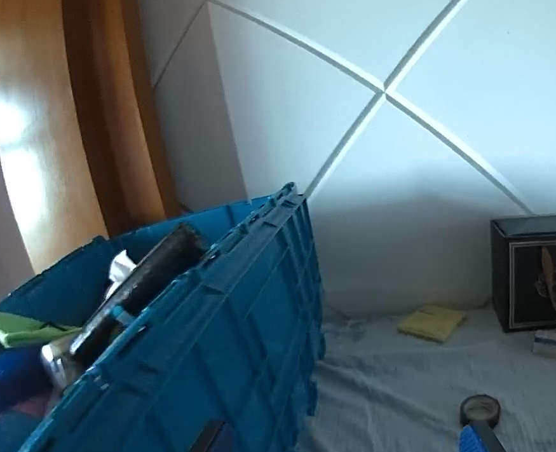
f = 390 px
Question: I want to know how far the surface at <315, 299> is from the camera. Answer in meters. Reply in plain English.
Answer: The surface at <315, 299> sits 0.533 metres from the camera.

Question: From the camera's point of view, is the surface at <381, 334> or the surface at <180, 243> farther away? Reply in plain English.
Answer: Between the surface at <180, 243> and the surface at <381, 334>, the greater distance from the camera belongs to the surface at <381, 334>.

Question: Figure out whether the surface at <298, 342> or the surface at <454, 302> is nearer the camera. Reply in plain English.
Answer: Between the surface at <454, 302> and the surface at <298, 342>, the one closer to the camera is the surface at <298, 342>.

